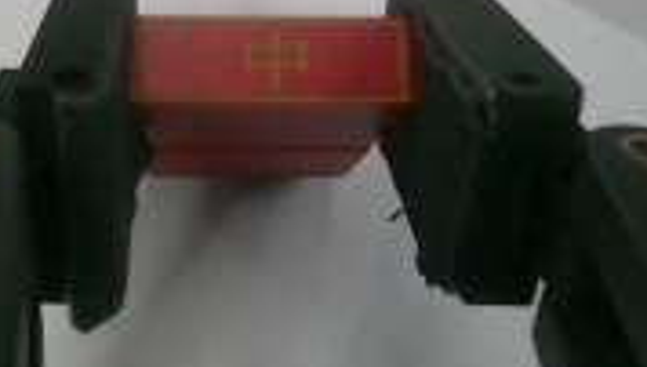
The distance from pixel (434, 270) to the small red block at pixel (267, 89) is 29 millimeters.
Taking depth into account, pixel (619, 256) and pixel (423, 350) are 68 millimeters apart.
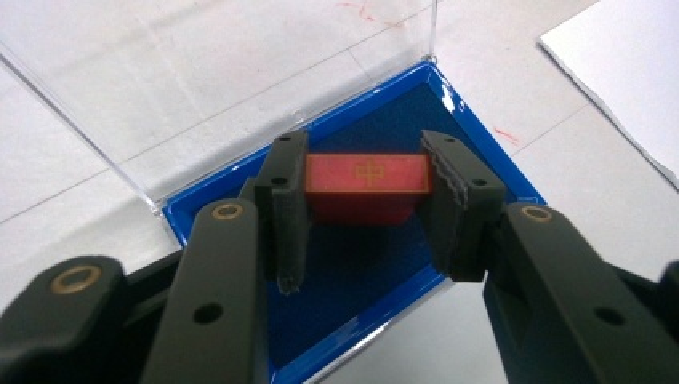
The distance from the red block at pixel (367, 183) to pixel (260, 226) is 36 millimeters.
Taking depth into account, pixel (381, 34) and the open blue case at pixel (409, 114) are 57 millimeters apart.
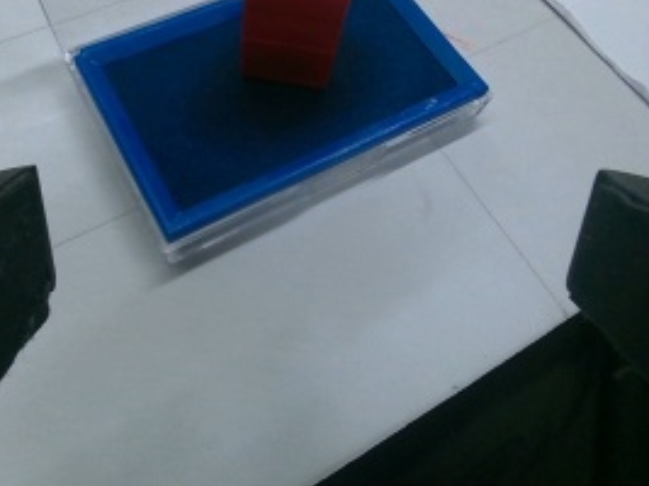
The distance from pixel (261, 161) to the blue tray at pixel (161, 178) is 34 millimeters.
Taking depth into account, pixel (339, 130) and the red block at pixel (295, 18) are 41 millimeters apart.
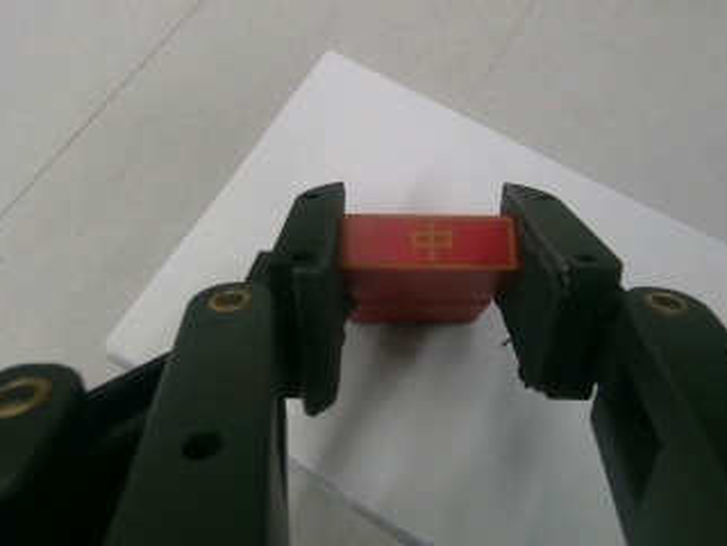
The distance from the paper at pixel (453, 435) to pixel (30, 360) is 107 millimeters.
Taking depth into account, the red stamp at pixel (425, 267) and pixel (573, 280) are 28 millimeters apart.
